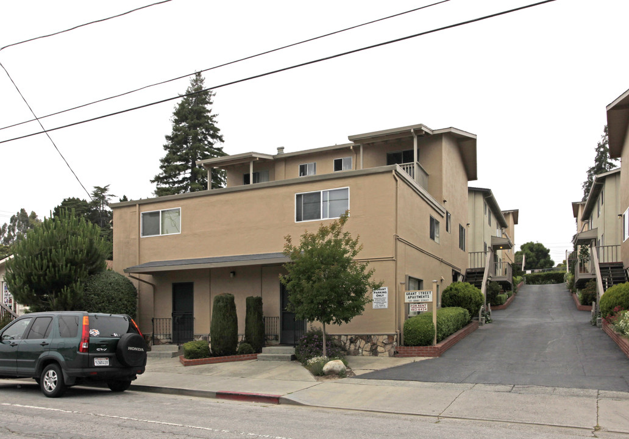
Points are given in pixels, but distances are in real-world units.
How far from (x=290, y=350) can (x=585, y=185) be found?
51613 millimetres

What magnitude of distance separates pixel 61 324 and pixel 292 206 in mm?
8502

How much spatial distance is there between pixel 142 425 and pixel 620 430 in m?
7.34

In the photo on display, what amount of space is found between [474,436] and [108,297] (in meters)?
14.8

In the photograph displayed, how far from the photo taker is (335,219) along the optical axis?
17.8 m

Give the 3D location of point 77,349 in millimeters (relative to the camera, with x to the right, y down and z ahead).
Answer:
(-4950, 2700, 11750)

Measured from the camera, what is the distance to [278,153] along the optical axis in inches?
1168

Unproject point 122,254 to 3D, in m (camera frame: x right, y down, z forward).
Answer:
(-7.46, 1.36, 21.94)

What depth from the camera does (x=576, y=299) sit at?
103 ft

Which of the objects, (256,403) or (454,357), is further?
(454,357)

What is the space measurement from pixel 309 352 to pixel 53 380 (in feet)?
22.1

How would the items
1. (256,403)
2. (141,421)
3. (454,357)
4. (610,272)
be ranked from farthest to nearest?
1. (610,272)
2. (454,357)
3. (256,403)
4. (141,421)

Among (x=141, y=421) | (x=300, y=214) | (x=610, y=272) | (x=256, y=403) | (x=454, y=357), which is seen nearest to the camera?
(x=141, y=421)

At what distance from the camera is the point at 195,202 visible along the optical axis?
2075 cm

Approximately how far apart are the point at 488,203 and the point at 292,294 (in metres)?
24.5

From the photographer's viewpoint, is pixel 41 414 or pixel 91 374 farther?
pixel 91 374

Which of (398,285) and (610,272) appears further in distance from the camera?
(610,272)

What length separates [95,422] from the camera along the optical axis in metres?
9.06

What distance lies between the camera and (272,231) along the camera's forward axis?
1905cm

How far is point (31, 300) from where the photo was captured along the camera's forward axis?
61.1ft

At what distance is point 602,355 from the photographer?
1480 centimetres

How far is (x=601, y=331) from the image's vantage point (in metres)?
19.0

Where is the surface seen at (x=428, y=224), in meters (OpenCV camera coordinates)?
(4.30, 0.20, 21.30)
